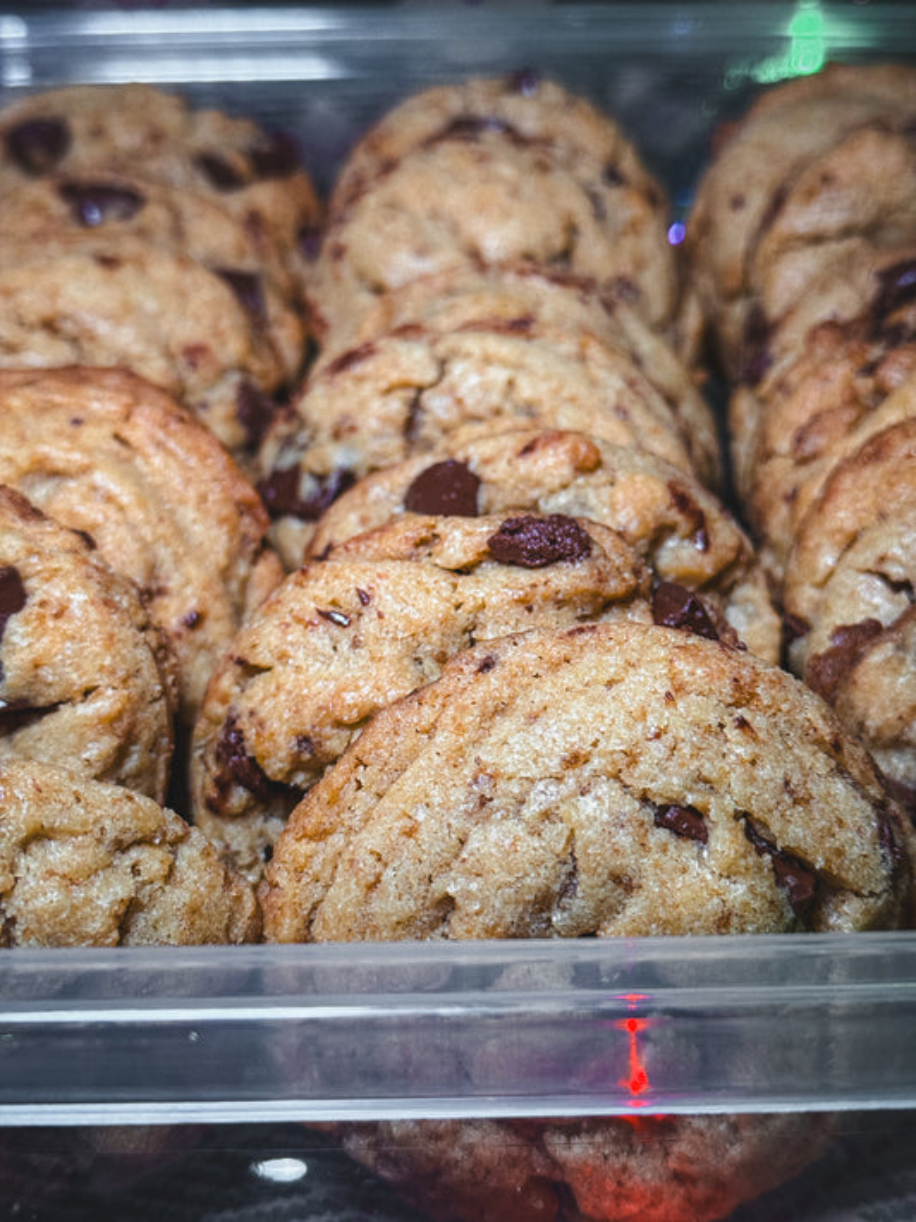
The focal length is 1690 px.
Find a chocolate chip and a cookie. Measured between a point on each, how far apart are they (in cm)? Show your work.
Chocolate chip: pixel (787, 872), depth ~ 20.8 cm
Cookie: pixel (592, 803), depth ~ 20.8 cm
Difference across the image ~ 2.5 cm
Depth difference = 20.8 - 20.8 = 0.0 cm
Distance = sqrt(difference across the image**2 + depth difference**2) = sqrt(2.5**2 + 0.0**2) = 2.5 cm
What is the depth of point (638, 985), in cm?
18.7
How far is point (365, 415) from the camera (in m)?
0.284
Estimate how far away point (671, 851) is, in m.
0.207
